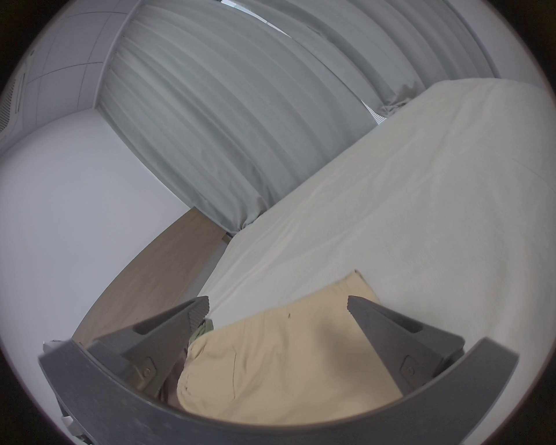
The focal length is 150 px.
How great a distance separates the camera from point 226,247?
1.29m

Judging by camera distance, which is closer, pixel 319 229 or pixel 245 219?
pixel 319 229

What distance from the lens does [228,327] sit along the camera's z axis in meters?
0.29

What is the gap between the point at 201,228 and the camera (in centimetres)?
121.2

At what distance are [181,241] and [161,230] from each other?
19.5cm

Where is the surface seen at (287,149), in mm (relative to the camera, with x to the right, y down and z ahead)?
(65, -465, 898)

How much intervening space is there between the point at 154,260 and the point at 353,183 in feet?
3.93

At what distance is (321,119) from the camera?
75.5cm

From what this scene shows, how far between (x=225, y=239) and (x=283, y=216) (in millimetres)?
797

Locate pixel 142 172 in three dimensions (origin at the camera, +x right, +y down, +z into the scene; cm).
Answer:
(-127.4, -47.7, 108.2)

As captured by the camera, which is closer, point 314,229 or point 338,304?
point 338,304

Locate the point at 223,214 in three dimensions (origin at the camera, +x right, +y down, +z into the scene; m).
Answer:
(-0.480, -0.077, 1.285)

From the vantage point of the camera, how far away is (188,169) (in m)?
1.11

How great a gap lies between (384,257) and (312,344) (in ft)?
0.55

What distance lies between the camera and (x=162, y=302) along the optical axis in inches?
28.30

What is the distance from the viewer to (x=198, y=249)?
109.4cm

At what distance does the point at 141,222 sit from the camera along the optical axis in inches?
35.68

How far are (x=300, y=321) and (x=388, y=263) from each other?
164mm

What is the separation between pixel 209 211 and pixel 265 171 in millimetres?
651

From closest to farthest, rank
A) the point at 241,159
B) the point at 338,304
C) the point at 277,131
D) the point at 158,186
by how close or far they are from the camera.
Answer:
the point at 338,304 < the point at 277,131 < the point at 241,159 < the point at 158,186

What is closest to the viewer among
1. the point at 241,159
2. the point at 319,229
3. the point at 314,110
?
the point at 319,229

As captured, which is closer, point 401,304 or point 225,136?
point 401,304

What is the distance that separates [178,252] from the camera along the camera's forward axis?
973 mm
